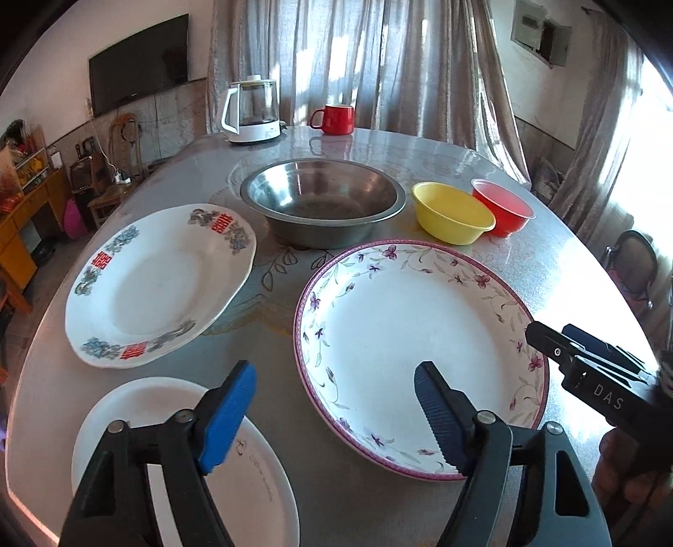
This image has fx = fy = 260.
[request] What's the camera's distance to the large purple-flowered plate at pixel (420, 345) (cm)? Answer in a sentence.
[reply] Relative to the camera, the large purple-flowered plate at pixel (420, 345) sits at a depth of 18.6cm.
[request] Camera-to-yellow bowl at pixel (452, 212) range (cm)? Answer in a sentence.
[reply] The yellow bowl at pixel (452, 212) is at a depth of 32.1cm.
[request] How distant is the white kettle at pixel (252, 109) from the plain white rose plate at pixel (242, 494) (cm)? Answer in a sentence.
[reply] The white kettle at pixel (252, 109) lies at a distance from the plain white rose plate at pixel (242, 494) of about 67.0cm.
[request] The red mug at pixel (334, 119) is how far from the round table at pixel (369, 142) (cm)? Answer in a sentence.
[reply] distance from the round table at pixel (369, 142) to the red mug at pixel (334, 119) is roughly 11.8cm
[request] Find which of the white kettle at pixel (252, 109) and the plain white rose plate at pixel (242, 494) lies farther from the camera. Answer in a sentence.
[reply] For the white kettle at pixel (252, 109) versus the plain white rose plate at pixel (242, 494), the deeper object is the white kettle.
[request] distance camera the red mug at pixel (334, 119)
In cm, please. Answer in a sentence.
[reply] The red mug at pixel (334, 119) appears at a camera distance of 57.6cm.
